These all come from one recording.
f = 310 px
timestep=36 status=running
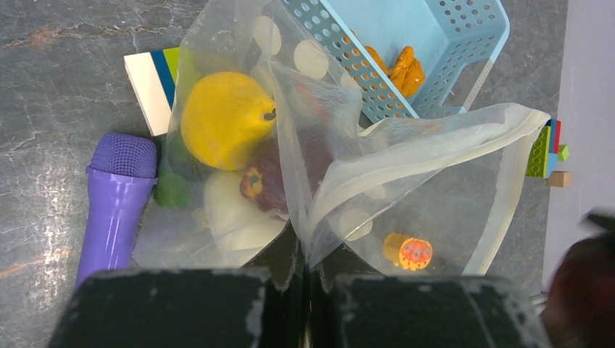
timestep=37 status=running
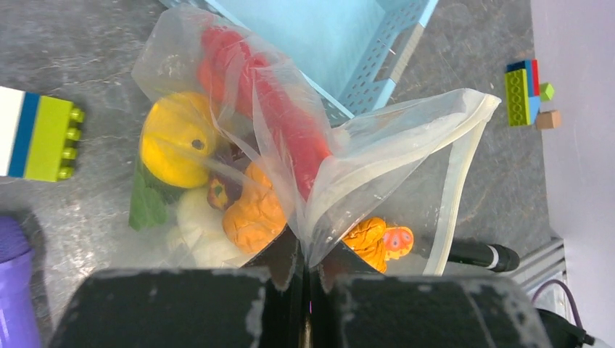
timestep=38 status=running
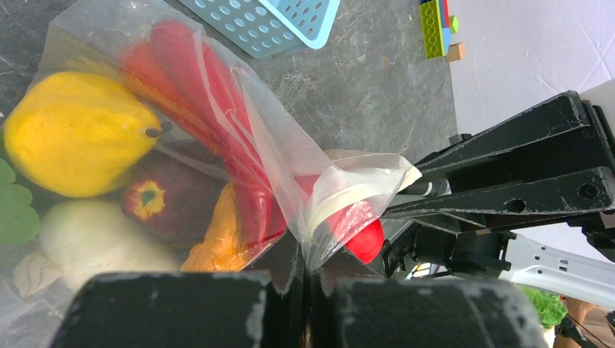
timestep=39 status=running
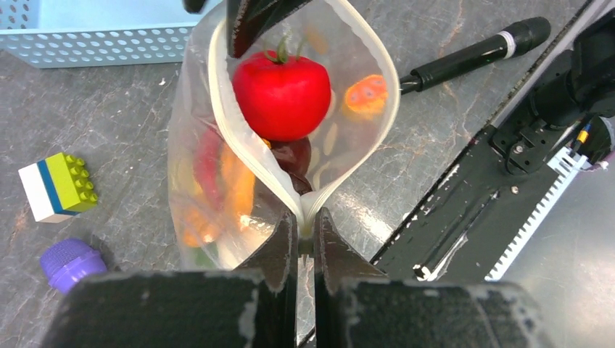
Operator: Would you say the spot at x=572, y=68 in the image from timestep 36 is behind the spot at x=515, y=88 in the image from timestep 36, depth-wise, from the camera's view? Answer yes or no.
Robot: yes
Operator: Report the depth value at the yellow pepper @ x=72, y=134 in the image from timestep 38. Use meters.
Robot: about 0.168 m
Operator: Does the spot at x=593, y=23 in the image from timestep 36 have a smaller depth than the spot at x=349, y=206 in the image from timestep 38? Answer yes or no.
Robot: no
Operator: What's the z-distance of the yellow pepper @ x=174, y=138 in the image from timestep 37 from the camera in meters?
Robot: about 0.193 m
